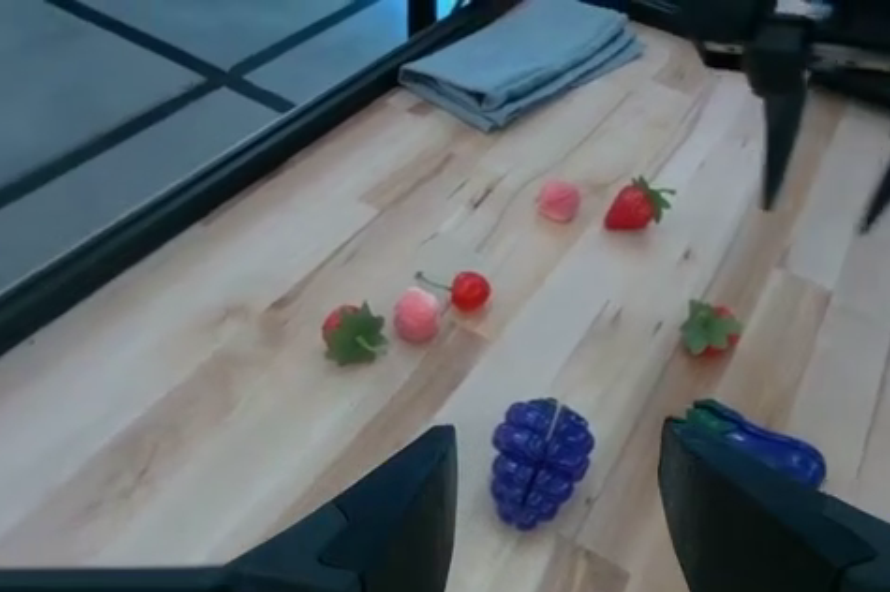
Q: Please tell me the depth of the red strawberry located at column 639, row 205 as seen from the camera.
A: 43 cm.
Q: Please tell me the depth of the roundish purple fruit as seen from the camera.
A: 29 cm.
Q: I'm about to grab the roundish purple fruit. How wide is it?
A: 5 cm.
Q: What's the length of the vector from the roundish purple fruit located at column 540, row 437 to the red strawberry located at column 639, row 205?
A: 22 cm.
